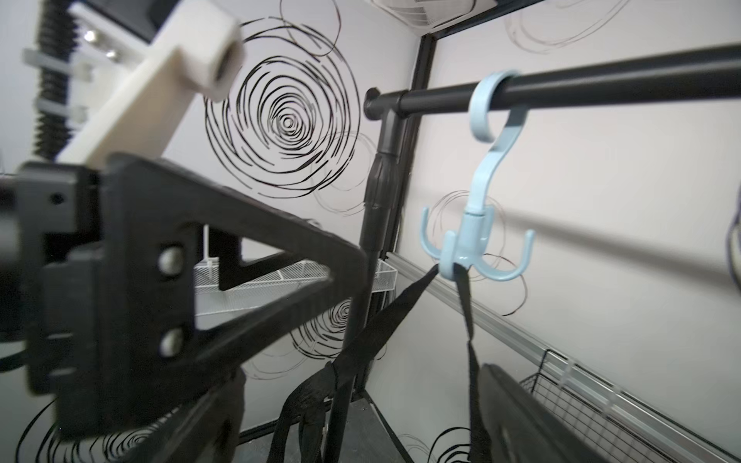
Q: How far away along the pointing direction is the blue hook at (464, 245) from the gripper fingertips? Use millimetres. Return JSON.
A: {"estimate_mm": 92}
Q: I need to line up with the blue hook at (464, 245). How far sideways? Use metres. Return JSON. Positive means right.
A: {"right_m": 0.068}
